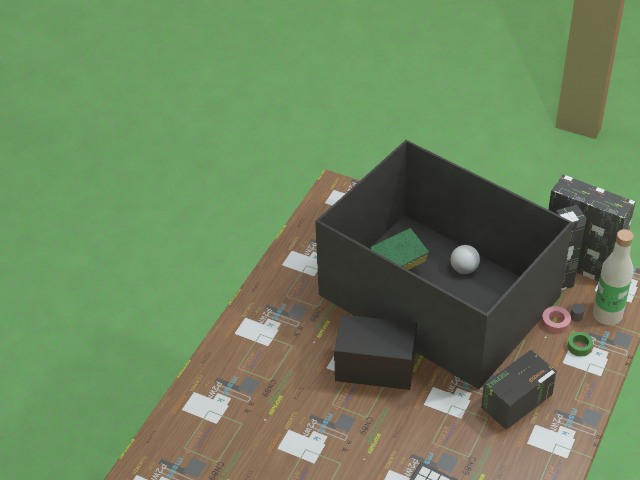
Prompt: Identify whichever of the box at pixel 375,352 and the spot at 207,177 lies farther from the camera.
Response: The spot at 207,177 sits farther back.

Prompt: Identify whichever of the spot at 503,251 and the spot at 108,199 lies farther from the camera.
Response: The spot at 108,199 sits farther back.

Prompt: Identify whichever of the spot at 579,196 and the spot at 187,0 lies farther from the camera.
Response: The spot at 187,0 sits farther back.

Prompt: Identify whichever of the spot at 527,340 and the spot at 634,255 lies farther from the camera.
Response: The spot at 634,255 sits farther back.

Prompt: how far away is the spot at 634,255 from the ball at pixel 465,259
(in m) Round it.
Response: approx 1.4 m

